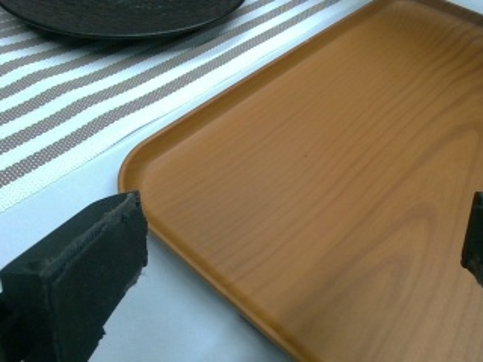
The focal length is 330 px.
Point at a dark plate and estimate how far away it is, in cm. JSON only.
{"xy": [113, 18], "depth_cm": 26.4}
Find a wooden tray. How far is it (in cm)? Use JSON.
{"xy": [308, 183], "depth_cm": 18.8}
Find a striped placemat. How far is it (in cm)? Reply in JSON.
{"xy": [58, 94], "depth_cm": 21.6}
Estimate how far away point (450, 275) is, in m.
0.16
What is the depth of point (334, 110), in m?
0.23
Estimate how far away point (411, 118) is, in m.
0.23
